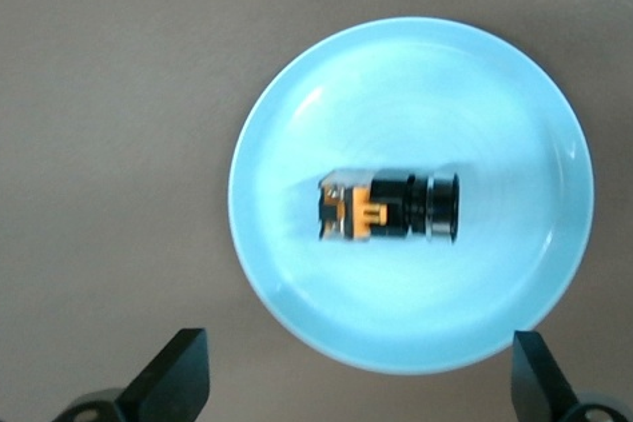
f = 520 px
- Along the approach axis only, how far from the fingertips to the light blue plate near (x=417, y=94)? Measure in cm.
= 10.9
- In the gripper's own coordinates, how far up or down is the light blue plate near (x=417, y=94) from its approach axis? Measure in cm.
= up: 8.8
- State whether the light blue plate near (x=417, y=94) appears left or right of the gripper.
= right
